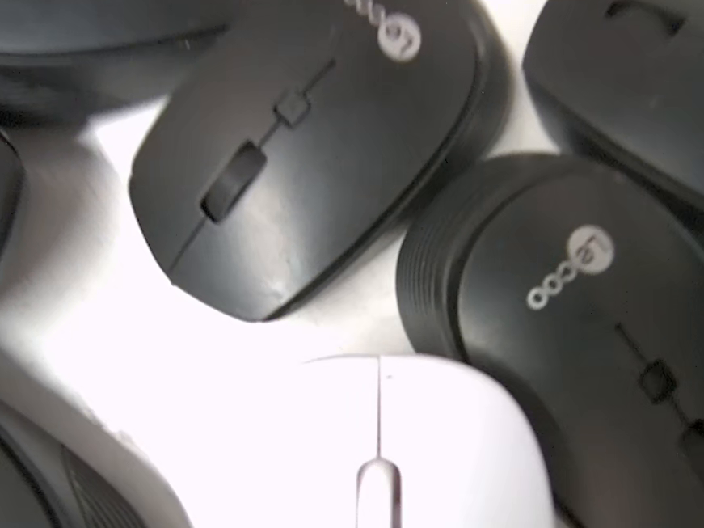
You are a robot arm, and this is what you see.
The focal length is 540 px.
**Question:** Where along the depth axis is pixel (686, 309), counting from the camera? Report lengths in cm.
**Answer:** 10.6

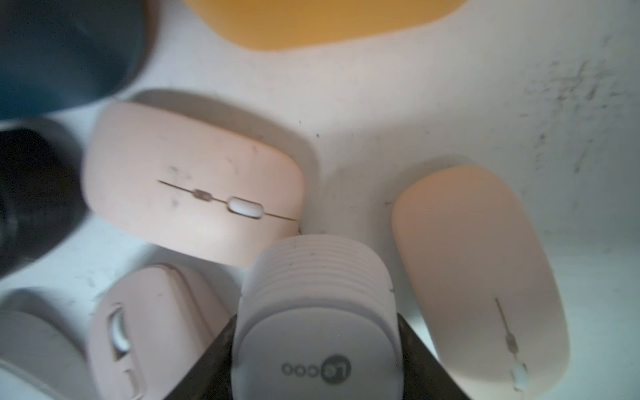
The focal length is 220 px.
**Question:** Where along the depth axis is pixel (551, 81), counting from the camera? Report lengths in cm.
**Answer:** 10.8

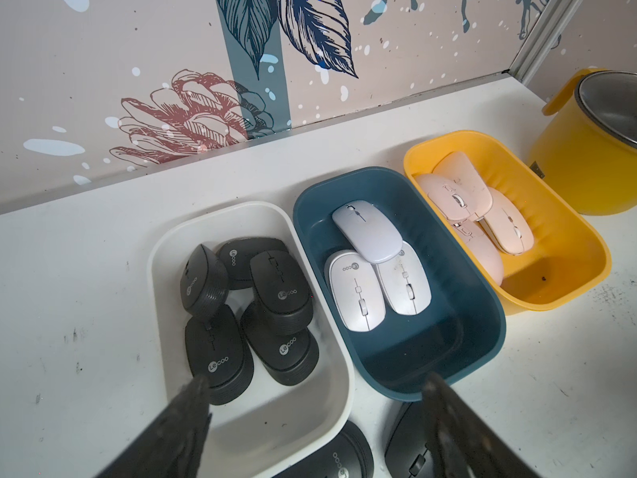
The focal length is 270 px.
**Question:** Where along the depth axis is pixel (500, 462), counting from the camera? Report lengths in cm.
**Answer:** 6.3

